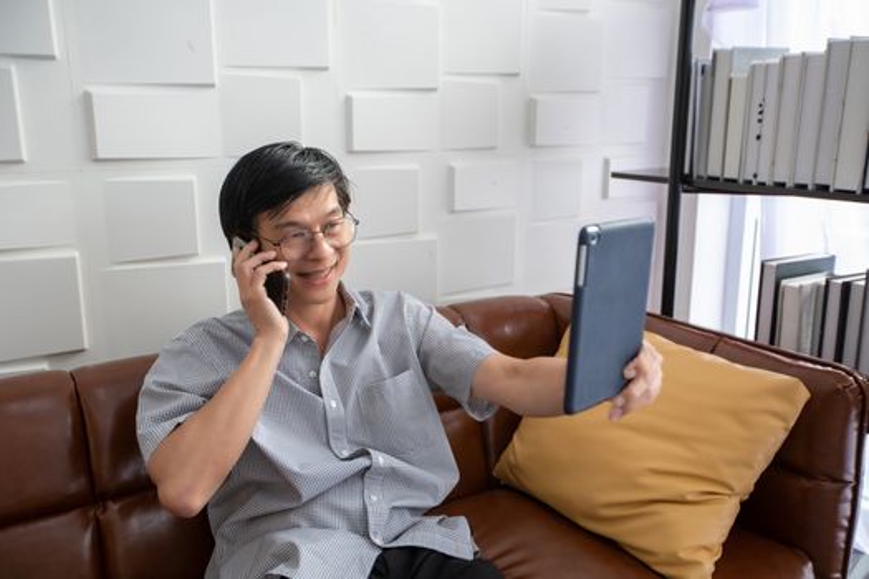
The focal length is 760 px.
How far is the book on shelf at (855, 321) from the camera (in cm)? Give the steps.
Opposite edges: (862, 274), (850, 368)
True size ≈ 21.6 cm
Size in the image = √((862 − 850)² + (368 − 274)²) = 95 px
Depth = focal length × true size / size in the image = 760 × 21.6 / 95 = 172.8 cm
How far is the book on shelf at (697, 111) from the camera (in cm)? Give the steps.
Opposite edges: (702, 58), (697, 177)
True size ≈ 30.1 cm
Size in the image = √((702 − 697)² + (177 − 58)²) = 119 px
Depth = focal length × true size / size in the image = 760 × 30.1 / 119 = 192.2 cm
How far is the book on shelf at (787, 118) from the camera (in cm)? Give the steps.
Opposite edges: (793, 53), (781, 183)
True size ≈ 28.9 cm
Size in the image = √((793 − 781)² + (183 − 53)²) = 131 px
Depth = focal length × true size / size in the image = 760 × 28.9 / 131 = 167.7 cm
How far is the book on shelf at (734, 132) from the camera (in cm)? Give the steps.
Opposite edges: (740, 72), (729, 178)
True size ≈ 25.5 cm
Size in the image = √((740 − 729)² + (178 − 72)²) = 107 px
Depth = focal length × true size / size in the image = 760 × 25.5 / 107 = 181.1 cm
